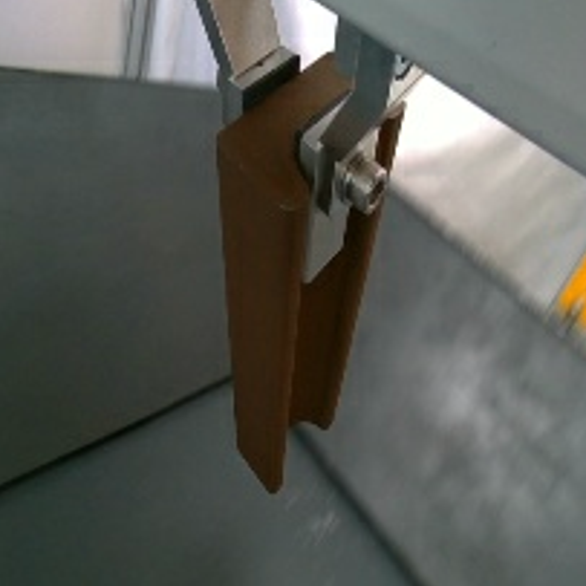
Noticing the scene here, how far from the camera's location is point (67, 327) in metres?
0.315

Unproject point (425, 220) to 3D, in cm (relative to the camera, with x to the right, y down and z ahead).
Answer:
(13.1, -5.3, 46.3)

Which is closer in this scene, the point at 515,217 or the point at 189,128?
the point at 189,128

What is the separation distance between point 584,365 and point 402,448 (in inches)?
6.21

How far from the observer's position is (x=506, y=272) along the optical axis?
20.23 inches

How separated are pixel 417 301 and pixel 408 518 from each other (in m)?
0.148

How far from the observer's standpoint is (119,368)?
1.126ft

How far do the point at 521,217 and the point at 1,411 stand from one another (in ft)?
1.619

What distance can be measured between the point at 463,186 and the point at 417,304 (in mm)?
135

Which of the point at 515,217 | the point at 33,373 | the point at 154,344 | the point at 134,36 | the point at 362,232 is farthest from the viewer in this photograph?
the point at 134,36

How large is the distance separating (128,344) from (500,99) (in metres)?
0.329

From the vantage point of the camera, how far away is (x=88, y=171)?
0.335 m

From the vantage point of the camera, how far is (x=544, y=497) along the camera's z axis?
0.362 metres

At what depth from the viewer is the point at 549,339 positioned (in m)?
0.403

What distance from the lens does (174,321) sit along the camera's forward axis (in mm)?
384

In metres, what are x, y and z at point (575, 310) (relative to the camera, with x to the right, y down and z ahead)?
(0.265, 0.013, 0.444)

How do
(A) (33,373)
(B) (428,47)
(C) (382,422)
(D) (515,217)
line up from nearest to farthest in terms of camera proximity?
(B) (428,47), (A) (33,373), (C) (382,422), (D) (515,217)

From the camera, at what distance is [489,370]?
40.3 centimetres

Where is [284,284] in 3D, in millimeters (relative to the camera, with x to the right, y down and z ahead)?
(-3, -2, 121)

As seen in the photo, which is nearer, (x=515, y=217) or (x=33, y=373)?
(x=33, y=373)

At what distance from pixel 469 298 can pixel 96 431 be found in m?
0.334

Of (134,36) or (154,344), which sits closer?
(154,344)

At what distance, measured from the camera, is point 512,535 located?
1.172 feet
